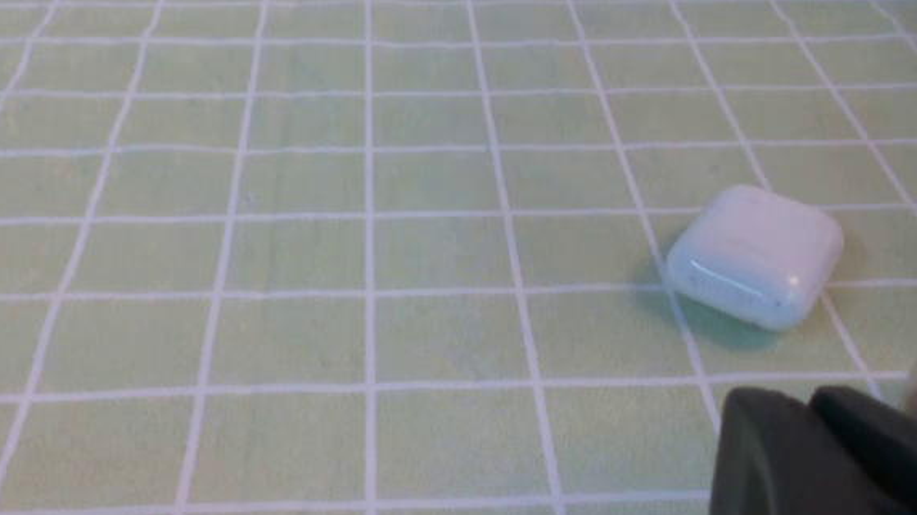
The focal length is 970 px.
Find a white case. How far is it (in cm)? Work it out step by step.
Pixel: (753, 257)
Endpoints: (689, 226), (824, 284)
Span in pixels = sqrt((824 - 689)^2 + (284 - 226)^2) = 147 px
Real span: about 4.3 cm
Distance from the camera = focal length * real span / span in pixels = 970 * 4.3 / 147 = 28.4 cm
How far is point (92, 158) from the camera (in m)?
0.36
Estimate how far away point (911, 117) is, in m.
0.39
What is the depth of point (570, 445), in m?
0.27
